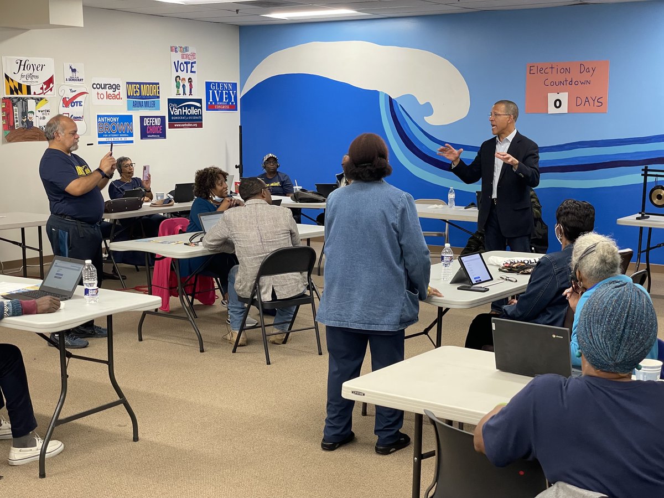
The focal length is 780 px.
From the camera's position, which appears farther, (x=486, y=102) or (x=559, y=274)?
(x=486, y=102)

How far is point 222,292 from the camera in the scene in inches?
267

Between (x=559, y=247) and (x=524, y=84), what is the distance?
1.96 meters

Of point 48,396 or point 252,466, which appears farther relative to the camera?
point 48,396

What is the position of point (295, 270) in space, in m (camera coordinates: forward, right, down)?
(5.36, -0.25, 0.15)

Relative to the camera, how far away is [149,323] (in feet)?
20.8

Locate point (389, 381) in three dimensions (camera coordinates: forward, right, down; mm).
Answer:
(2658, 195, 452)

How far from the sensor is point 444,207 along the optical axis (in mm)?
8180

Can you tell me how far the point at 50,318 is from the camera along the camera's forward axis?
134 inches

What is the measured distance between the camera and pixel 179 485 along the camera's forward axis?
11.2ft

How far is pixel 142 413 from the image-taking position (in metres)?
4.30

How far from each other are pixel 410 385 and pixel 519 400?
2.73ft

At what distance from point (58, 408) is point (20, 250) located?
559cm

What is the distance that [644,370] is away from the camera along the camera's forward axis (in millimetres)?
2369

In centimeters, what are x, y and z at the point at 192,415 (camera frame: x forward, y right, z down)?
(429, -77, 91)

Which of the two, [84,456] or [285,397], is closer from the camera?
[84,456]

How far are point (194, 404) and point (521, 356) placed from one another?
232cm

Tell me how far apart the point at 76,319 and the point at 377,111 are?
724 cm

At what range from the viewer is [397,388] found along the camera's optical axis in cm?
258

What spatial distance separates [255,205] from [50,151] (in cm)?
149

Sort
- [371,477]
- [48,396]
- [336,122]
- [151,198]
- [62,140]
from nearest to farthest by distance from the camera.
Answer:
[371,477] → [48,396] → [62,140] → [151,198] → [336,122]

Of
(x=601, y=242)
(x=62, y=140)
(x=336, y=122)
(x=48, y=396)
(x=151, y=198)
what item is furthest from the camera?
(x=336, y=122)

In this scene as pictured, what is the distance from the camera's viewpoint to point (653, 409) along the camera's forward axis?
1.73m
